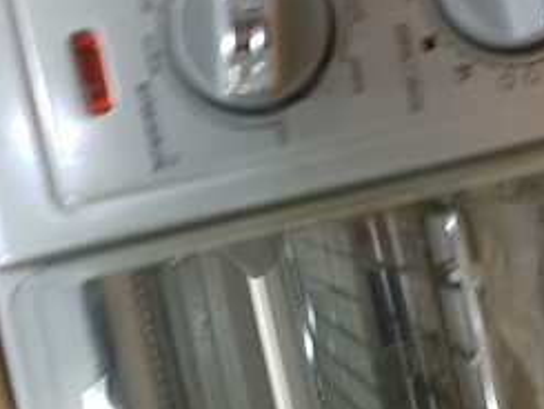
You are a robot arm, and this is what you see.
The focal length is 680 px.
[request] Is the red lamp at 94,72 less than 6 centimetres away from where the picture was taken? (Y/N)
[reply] N
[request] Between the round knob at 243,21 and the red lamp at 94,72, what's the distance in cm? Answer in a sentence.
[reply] The round knob at 243,21 and the red lamp at 94,72 sit about 4.3 centimetres from each other.
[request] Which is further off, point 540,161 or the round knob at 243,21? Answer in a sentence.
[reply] Checking point 540,161 against the round knob at 243,21, the farther from the camera turns out to be point 540,161.
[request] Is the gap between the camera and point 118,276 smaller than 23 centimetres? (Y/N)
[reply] Y
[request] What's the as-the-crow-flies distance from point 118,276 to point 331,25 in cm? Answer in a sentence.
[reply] In the real scene, point 118,276 and point 331,25 are separated by 8.1 centimetres, point to point.
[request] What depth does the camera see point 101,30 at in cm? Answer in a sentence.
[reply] The camera is separated from point 101,30 by 15.6 centimetres.
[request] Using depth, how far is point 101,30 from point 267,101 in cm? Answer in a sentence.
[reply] A straight line from point 101,30 to point 267,101 would be 4.2 centimetres long.
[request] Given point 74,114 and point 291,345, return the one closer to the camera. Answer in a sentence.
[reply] Comparing point 74,114 with point 291,345, the nearer to the camera is point 74,114.
